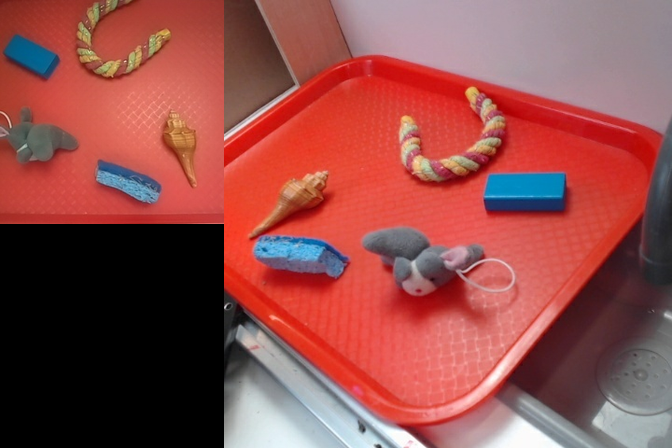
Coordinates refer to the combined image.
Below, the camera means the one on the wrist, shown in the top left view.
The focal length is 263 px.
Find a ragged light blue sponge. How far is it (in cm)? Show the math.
Pixel: (128, 182)
Opposite edges: (97, 168), (158, 195)
Apparent span = sqrt((158 - 97)^2 + (195 - 168)^2) = 67 px
True span ≈ 7.0 cm
Depth = focal length * true span / apparent span = 263 * 7.0 / 67 = 27.5 cm
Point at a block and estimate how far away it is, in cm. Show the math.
Pixel: (31, 55)
Opposite edges: (25, 67), (38, 44)
Apparent span = sqrt((38 - 25)^2 + (67 - 44)^2) = 26 px
True span ≈ 3.0 cm
Depth = focal length * true span / apparent span = 263 * 3.0 / 26 = 30.3 cm
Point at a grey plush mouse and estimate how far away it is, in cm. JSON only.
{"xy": [36, 140], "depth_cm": 26.0}
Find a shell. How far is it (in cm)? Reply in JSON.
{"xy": [181, 145], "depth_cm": 27.7}
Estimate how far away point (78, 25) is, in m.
0.299
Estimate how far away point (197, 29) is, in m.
0.310
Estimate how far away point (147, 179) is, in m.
0.271
